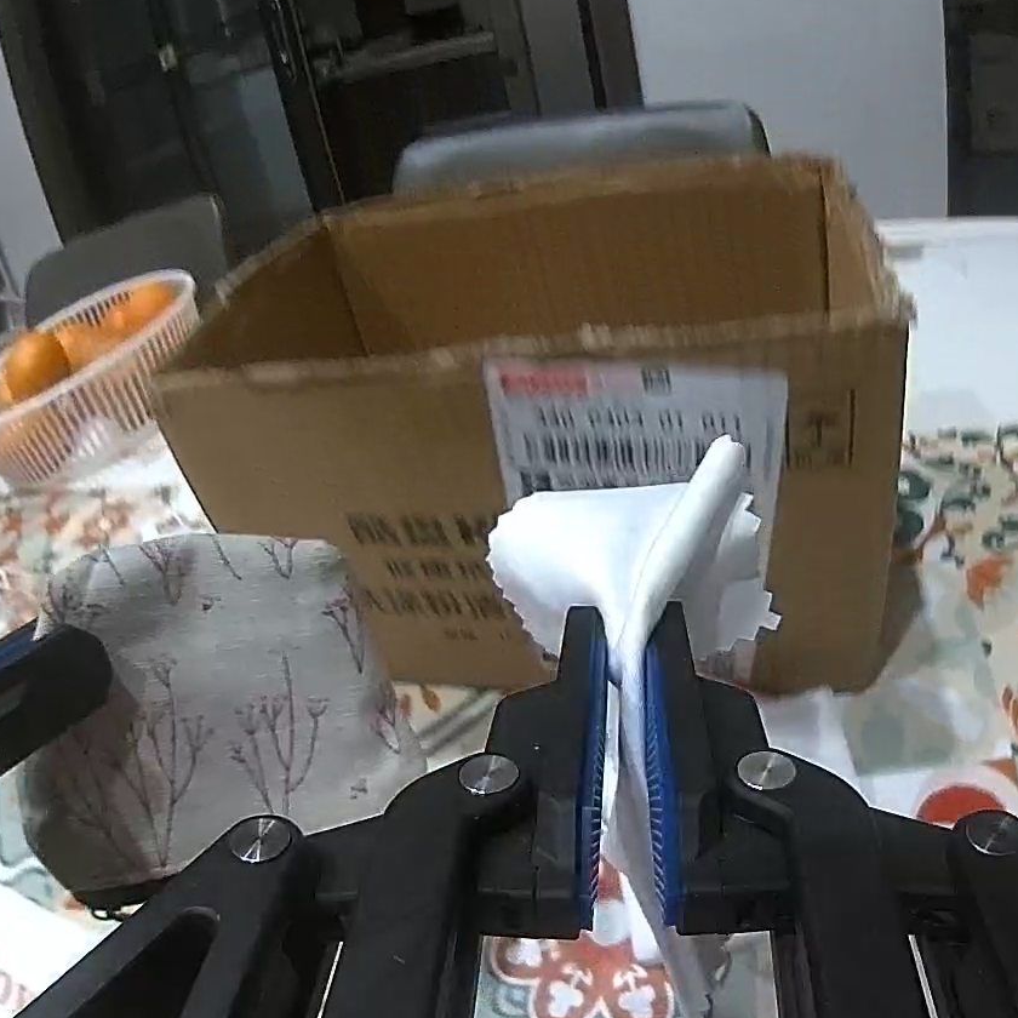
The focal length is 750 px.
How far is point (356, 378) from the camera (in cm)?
18.6
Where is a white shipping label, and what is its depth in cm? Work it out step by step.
Pixel: (571, 422)
Edge pixels: (495, 437), (784, 457)
Span in pixels = sqrt((784 - 495)^2 + (457 - 437)^2) = 290 px
Actual span ≈ 7.4 cm
Distance from the camera = focal length * actual span / span in pixels = 750 * 7.4 / 290 = 19.1 cm
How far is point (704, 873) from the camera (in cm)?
6.4
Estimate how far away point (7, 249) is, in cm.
154.6
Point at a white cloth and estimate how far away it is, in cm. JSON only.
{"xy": [624, 554], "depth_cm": 12.5}
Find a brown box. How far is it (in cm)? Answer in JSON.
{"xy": [329, 400], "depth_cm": 19.2}
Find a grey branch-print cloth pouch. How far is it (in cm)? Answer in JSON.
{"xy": [247, 696], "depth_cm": 14.3}
